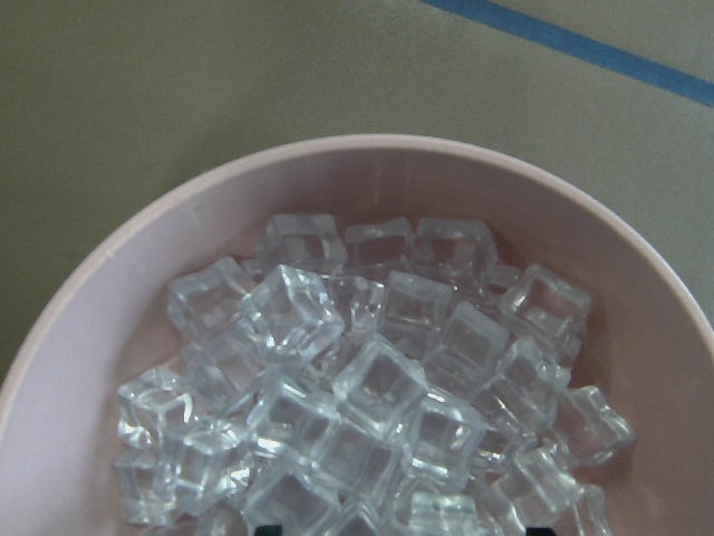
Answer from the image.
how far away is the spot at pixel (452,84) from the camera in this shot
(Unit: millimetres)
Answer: 226 millimetres.
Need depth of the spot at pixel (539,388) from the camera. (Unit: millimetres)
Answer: 175 millimetres.
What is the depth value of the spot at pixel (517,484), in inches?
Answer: 6.9 inches.
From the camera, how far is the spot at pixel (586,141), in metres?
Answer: 0.231 metres.
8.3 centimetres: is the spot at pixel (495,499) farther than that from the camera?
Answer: Yep.
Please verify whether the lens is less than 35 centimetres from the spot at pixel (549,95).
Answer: Yep.
